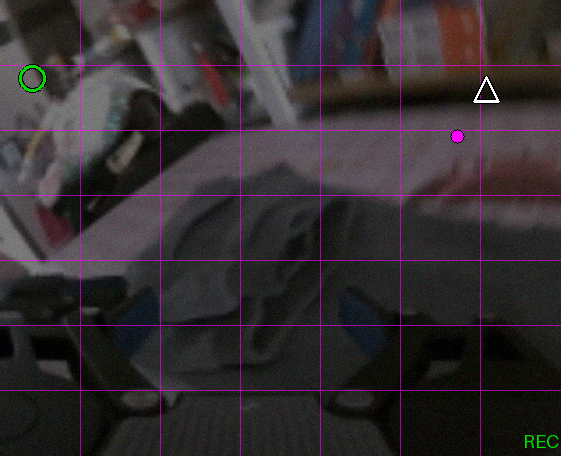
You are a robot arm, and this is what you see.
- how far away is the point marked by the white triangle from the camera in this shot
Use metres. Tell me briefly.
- About 0.39 m.
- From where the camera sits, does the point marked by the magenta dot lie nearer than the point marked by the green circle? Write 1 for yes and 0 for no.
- 1
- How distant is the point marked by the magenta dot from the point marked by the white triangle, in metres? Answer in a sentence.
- It comes to 0.12 m.
